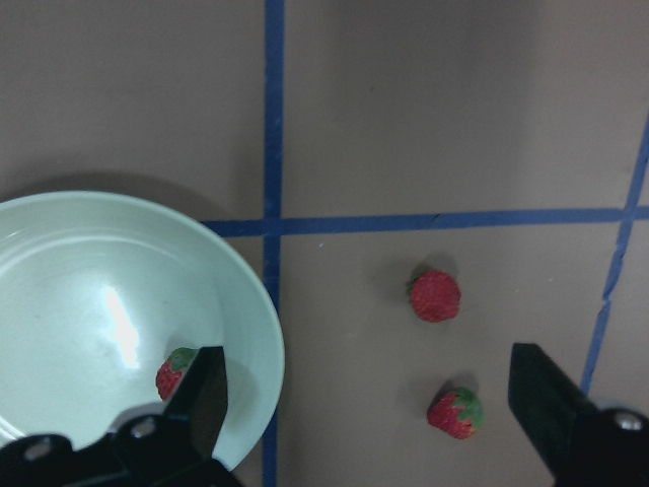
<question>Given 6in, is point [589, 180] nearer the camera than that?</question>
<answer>no</answer>
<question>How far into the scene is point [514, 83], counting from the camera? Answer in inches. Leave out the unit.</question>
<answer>10.7</answer>
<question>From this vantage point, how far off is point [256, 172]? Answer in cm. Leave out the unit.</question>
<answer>25.7</answer>
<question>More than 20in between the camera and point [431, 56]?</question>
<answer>no</answer>
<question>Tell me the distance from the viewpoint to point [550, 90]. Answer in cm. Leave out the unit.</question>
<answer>27.7</answer>
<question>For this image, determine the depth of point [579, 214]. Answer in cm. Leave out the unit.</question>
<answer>31.0</answer>
